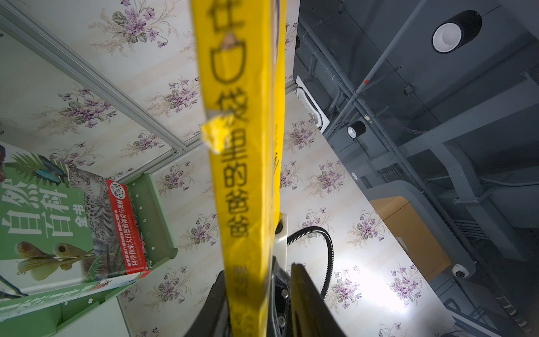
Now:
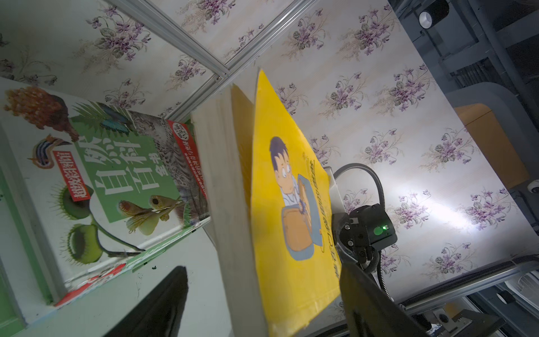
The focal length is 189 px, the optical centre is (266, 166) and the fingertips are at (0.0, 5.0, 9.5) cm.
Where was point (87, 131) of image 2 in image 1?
[16, 176]
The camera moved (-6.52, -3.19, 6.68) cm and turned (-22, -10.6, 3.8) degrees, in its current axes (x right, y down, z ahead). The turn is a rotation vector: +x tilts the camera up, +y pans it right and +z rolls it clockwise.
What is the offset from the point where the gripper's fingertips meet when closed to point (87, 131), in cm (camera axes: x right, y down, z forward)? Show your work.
Match in image 1: (16, 176)
Lens distortion: small, but non-square pixels can throw off triangulation
Depth ≈ 19.9 cm
Right of the camera ≈ -18.9 cm
Down from the camera ≈ -3.4 cm
Offset = (right, down, depth) − fingertips = (-18.9, -3.4, 19.9) − (0.0, 5.0, 9.5) = (-18.9, -8.4, 10.4) cm
Between the fingers? no
